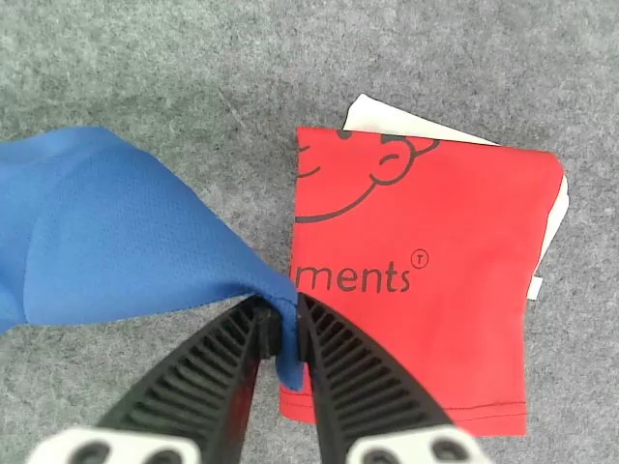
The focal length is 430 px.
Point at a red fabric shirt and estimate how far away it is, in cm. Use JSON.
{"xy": [420, 231], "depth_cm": 24.7}
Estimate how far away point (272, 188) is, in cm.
25.8
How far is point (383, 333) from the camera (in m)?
0.24
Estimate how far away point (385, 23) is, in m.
0.26
